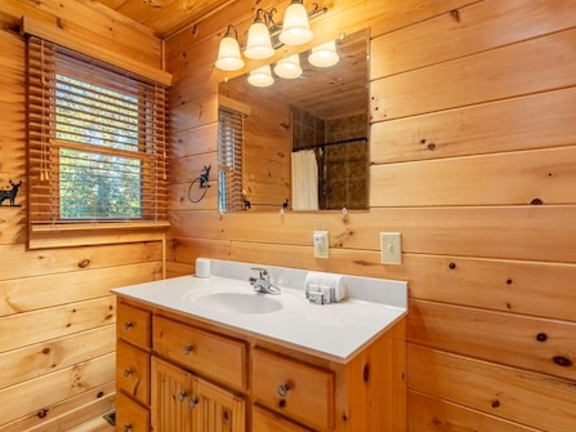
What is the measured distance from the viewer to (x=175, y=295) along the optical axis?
56.8 inches

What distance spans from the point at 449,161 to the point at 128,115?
1727mm

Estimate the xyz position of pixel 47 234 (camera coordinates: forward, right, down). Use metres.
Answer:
(1.61, -1.20, 0.09)

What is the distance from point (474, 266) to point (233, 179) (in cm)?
118

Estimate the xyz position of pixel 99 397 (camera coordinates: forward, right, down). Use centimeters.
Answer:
(186, -107, 103)

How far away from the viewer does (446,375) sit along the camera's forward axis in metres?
1.23

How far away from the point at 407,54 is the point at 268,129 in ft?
2.29

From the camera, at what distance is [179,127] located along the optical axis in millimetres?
2100

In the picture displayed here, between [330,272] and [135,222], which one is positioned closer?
[330,272]

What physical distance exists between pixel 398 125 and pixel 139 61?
5.39 ft

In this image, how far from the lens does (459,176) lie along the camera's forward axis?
1.21 m

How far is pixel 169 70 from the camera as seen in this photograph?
2.17m

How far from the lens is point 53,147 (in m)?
1.62

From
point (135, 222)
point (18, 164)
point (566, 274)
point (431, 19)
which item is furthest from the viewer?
point (135, 222)

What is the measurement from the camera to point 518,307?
112 centimetres

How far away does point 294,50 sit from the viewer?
1.60 m

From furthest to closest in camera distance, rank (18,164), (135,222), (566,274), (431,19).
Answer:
(135,222)
(18,164)
(431,19)
(566,274)

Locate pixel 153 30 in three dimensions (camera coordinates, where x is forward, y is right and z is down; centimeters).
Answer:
(211, -85, -117)

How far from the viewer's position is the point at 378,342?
3.55ft

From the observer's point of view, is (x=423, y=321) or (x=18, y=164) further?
(x=18, y=164)

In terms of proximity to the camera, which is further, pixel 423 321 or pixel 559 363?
pixel 423 321

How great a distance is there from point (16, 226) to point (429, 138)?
1.83 m

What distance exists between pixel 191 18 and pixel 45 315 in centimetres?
181
